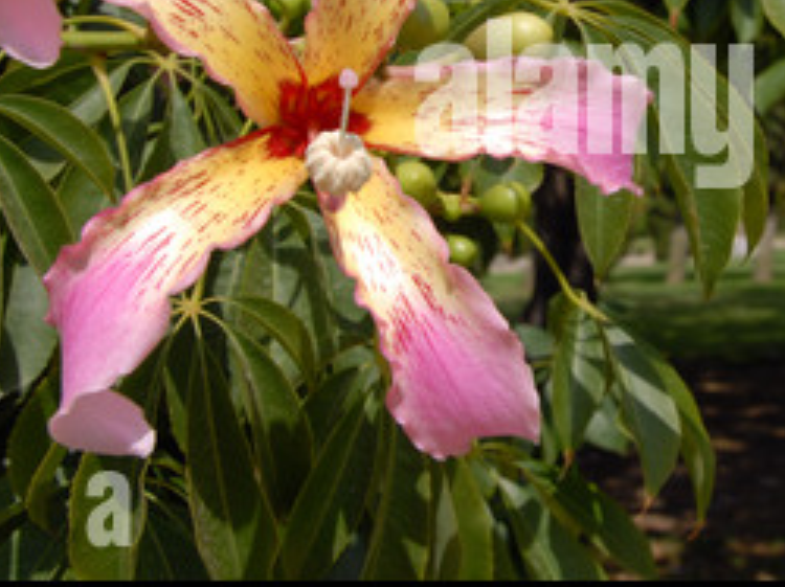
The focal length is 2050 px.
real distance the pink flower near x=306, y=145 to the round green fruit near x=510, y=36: 2.2 in
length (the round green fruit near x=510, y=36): 0.7 in
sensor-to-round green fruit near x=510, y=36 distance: 17.1 in
